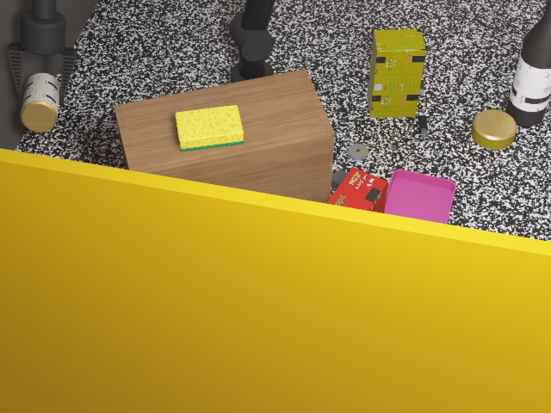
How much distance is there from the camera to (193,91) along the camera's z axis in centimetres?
150.3

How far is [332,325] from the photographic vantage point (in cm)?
124.1

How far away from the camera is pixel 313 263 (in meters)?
1.147

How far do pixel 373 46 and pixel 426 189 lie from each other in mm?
297

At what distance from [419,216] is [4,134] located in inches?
31.31

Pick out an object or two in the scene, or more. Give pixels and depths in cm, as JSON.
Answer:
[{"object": "box", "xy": [395, 72], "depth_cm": 178.3}, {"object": "sponge", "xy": [209, 128], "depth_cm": 141.2}]

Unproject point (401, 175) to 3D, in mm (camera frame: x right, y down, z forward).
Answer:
(239, -58, 1760)

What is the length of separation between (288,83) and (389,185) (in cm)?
32.5

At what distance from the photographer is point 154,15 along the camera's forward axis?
2090 mm

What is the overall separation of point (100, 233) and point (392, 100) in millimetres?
822

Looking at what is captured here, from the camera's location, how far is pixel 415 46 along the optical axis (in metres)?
1.751

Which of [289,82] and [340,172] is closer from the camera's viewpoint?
[289,82]

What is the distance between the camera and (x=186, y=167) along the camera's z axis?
4.600 ft

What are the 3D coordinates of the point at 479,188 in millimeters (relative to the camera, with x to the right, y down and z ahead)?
(385, -33, 1751)

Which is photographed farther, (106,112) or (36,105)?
(106,112)

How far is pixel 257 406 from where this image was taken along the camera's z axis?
57.53 inches

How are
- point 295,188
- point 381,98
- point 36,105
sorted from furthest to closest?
point 381,98 → point 36,105 → point 295,188

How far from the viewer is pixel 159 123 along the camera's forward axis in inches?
57.33
